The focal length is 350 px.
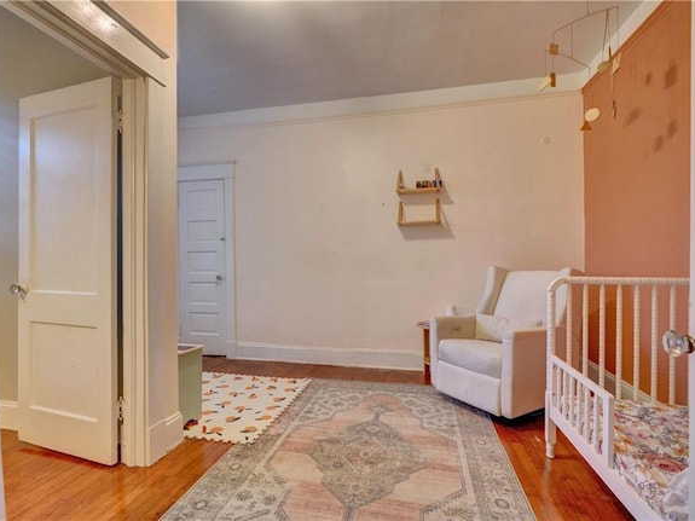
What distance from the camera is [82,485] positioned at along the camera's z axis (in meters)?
1.57

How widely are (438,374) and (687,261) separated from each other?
5.13ft

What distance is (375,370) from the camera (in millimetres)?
3319

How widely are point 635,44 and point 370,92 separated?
195 centimetres

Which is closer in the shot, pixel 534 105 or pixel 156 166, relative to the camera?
pixel 156 166

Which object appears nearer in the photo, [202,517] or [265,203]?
[202,517]

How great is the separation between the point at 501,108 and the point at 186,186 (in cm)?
328

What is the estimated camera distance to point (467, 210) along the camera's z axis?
3241 millimetres

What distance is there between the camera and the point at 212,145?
3777mm

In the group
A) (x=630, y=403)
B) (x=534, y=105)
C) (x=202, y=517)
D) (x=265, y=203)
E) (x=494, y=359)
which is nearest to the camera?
(x=202, y=517)

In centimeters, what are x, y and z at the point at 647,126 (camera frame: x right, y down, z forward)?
(184, -83, 218)

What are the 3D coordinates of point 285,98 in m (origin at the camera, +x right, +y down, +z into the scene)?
(-0.61, -1.59, 3.42)

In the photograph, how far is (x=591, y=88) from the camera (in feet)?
9.41

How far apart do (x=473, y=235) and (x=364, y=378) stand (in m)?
1.63

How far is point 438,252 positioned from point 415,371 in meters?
1.14

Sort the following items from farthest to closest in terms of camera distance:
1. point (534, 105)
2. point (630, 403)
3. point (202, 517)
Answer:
point (534, 105), point (630, 403), point (202, 517)

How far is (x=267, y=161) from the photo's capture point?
3.65 m

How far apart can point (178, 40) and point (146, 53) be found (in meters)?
0.99

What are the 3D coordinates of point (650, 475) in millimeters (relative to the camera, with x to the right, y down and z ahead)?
(1016, 721, 1187)

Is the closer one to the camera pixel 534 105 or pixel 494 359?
pixel 494 359

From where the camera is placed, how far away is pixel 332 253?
3.52 m

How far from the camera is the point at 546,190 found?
3.10m

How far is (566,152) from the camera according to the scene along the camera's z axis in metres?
3.06
